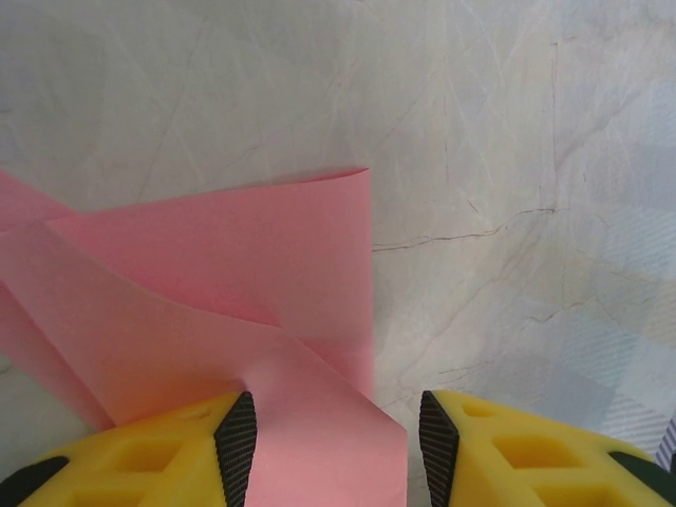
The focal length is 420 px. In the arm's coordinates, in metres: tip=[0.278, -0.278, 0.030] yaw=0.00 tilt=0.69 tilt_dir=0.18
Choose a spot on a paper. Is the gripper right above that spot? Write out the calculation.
Paper: pixel (211, 297)
Going straight down, the gripper lands at: (308, 389)
Gap right in the image ~ -0.021 m
Gap up in the image ~ 0.031 m
Image right, in the arm's axes = (cos(yaw), sin(yaw)) = (cos(0.00), sin(0.00)) = (1.000, 0.000)
Image up, in the arm's axes = (-sin(yaw), cos(yaw)) = (0.000, 1.000)
Move = gap right * image right + gap up * image up = -0.021 * (1.000, 0.000) + 0.031 * (0.000, 1.000) = (-0.021, 0.031) m
Target = tip + move = (0.278, -0.278) + (-0.021, 0.031) = (0.257, -0.247) m
Distance to move = sqrt((-0.021)**2 + 0.031**2) = 0.037 m
Lined up (within 0.02 m)? 0.037 >= 0.02, so no
